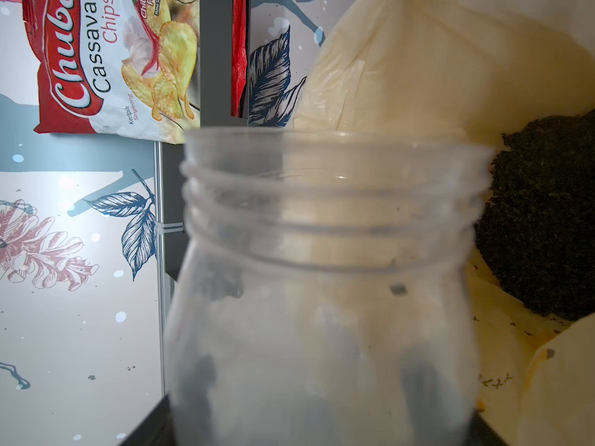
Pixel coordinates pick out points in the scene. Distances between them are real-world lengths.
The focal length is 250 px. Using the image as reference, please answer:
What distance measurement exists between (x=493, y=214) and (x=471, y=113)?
165 mm

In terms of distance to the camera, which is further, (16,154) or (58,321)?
(58,321)

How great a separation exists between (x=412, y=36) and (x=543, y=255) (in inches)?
11.25

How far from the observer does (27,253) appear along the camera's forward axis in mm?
364

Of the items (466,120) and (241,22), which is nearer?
(466,120)

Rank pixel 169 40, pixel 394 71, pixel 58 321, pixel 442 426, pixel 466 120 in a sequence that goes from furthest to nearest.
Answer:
pixel 58 321
pixel 169 40
pixel 466 120
pixel 394 71
pixel 442 426

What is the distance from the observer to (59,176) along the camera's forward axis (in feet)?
1.194

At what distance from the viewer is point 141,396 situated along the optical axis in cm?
45.6

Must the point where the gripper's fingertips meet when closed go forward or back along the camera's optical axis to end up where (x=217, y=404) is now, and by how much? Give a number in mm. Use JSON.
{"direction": "back", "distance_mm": 26}

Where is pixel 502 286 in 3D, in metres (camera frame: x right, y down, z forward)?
(0.266, 0.077, 0.320)

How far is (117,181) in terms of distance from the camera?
0.393 metres

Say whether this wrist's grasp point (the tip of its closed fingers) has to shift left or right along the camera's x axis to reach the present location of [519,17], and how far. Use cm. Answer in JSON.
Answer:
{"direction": "right", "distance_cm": 10.6}

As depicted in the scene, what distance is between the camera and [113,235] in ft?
1.325

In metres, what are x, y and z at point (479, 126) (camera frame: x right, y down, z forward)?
(0.190, -0.095, 0.255)

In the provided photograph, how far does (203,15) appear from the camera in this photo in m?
0.246

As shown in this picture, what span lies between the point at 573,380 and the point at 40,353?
0.590m

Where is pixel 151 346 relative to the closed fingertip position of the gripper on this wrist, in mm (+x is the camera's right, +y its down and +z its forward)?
(-259, 155, 355)

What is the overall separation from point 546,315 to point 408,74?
29.5 centimetres

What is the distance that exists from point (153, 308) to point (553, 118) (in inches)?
22.93

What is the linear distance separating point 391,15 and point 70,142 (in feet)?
1.428

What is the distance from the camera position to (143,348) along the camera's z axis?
0.446 metres

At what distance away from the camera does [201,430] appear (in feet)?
0.211

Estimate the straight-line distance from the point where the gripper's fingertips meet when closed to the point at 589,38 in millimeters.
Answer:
158

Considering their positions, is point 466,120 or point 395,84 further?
point 466,120

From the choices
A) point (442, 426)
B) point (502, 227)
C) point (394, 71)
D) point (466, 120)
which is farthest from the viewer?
point (502, 227)

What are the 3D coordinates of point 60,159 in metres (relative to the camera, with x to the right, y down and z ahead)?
(-0.336, -0.085, 0.361)

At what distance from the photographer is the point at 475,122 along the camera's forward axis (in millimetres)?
248
